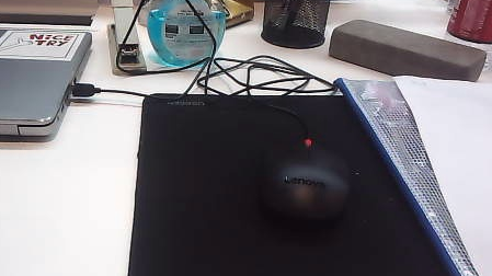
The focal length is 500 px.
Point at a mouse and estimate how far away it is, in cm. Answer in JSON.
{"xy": [302, 179], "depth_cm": 33.2}
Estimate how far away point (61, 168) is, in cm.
38.9
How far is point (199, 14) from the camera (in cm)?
53.6
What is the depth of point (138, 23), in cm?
69.8
